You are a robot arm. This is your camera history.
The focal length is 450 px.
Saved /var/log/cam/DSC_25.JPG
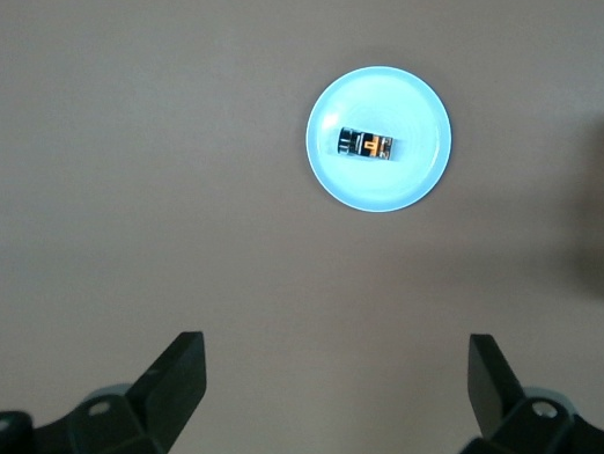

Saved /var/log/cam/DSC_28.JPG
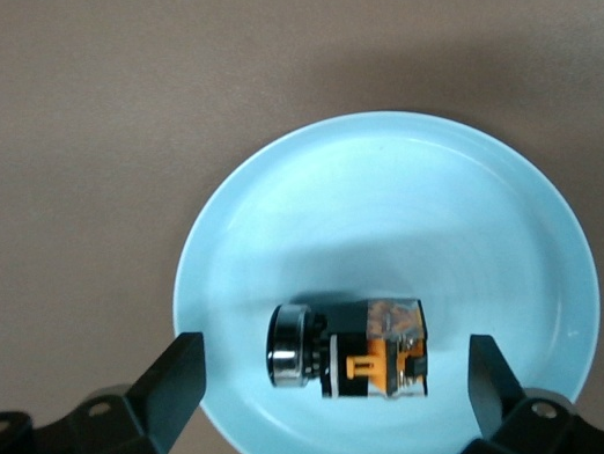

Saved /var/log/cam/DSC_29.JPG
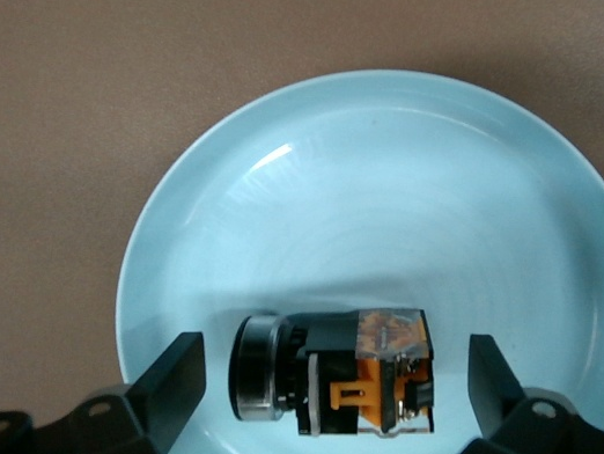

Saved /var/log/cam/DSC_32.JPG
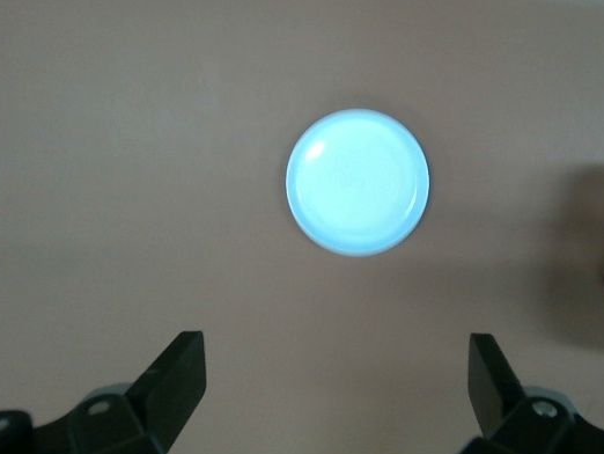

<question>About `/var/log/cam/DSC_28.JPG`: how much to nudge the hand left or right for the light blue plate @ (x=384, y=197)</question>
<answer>To be in line with the light blue plate @ (x=384, y=197), the fingertips should slide 0.02 metres right.</answer>
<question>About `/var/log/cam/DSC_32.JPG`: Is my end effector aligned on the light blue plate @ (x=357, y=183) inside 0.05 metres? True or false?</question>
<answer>True.</answer>
